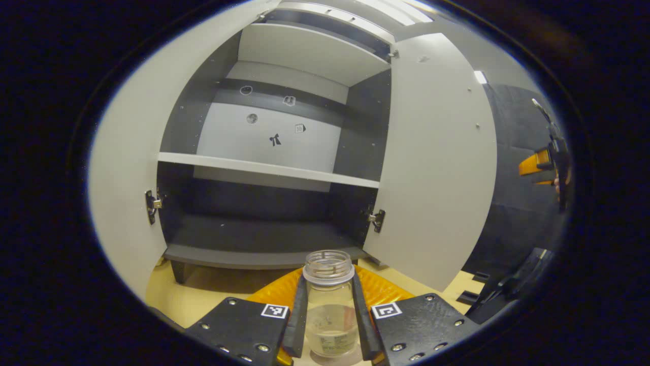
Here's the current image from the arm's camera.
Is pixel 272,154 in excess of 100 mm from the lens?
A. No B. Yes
B
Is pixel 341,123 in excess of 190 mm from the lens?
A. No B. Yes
B
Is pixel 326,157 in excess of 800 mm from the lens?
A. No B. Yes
A
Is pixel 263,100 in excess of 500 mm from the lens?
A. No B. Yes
A
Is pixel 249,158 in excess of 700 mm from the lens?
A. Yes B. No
B
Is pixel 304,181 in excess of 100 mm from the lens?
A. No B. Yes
B
